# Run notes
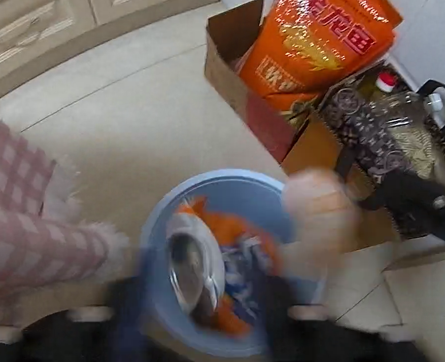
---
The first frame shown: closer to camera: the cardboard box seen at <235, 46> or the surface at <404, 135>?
The nearer to the camera, of the cardboard box seen at <235, 46> and the surface at <404, 135>, is the surface at <404, 135>.

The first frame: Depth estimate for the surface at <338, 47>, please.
The estimated depth of the surface at <338, 47> from the camera is 19.6 inches.

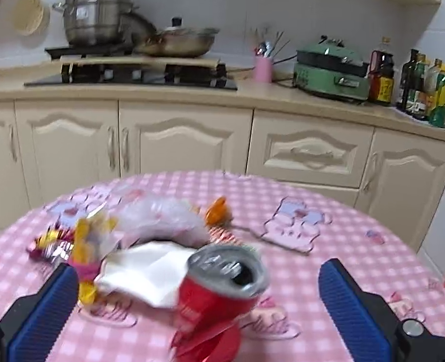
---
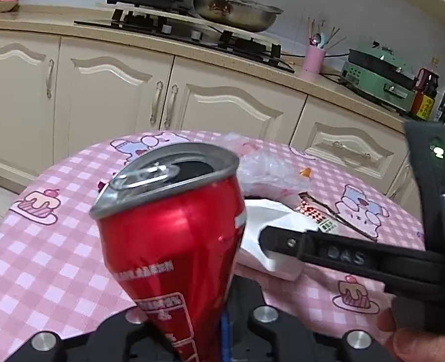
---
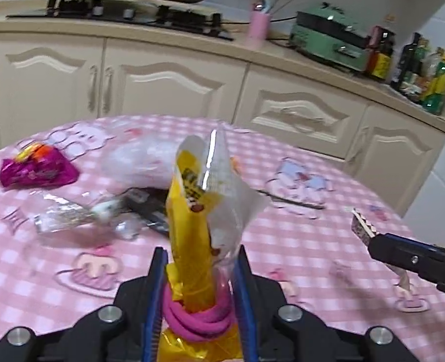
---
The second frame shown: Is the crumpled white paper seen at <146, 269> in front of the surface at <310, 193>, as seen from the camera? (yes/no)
yes

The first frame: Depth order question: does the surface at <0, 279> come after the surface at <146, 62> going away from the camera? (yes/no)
no

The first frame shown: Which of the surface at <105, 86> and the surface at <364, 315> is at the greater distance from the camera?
Measured from the camera, the farther of the surface at <105, 86> and the surface at <364, 315> is the surface at <105, 86>.

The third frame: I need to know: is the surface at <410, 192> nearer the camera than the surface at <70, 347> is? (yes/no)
no

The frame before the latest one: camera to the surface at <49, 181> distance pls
The z-distance from the camera to the surface at <49, 181> is 10.7 inches.

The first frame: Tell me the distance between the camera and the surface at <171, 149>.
In camera coordinates, the surface at <171, 149> has a depth of 27.7 inches.

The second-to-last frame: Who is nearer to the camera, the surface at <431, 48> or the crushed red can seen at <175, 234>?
Comparing the surface at <431, 48> with the crushed red can seen at <175, 234>, the nearer to the camera is the crushed red can seen at <175, 234>.

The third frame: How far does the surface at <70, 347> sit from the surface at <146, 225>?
Measured point to point, the surface at <146, 225> and the surface at <70, 347> are 1.7 inches apart.

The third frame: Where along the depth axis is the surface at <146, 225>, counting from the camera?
From the lens, the surface at <146, 225> is about 2.7 inches away.

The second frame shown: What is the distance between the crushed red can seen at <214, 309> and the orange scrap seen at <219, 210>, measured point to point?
The distance from the crushed red can seen at <214, 309> to the orange scrap seen at <219, 210> is 8.2 inches.

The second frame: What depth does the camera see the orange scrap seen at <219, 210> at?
The depth of the orange scrap seen at <219, 210> is 14.4 inches.

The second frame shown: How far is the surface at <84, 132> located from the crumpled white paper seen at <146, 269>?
A straight line from the surface at <84, 132> to the crumpled white paper seen at <146, 269> would be 30.8 inches long.

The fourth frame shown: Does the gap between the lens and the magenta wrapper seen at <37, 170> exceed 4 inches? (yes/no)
yes

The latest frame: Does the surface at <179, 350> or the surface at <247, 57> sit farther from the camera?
Depth comparison of the surface at <179, 350> and the surface at <247, 57>: the farther is the surface at <247, 57>.

